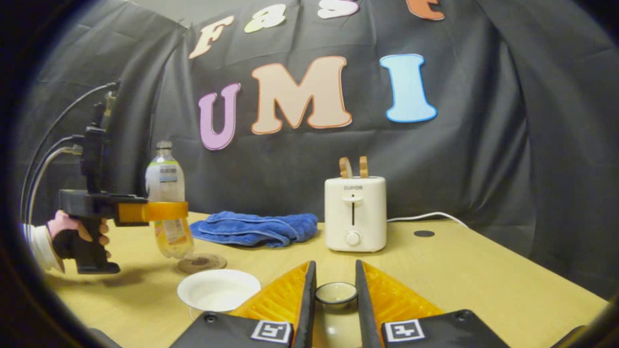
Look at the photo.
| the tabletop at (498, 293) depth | 15.3 centimetres |
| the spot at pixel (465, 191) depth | 53.1 centimetres |
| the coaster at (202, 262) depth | 34.5 centimetres |
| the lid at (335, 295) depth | 10.7 centimetres |
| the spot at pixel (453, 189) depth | 55.2 centimetres |
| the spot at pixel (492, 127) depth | 46.6 centimetres |
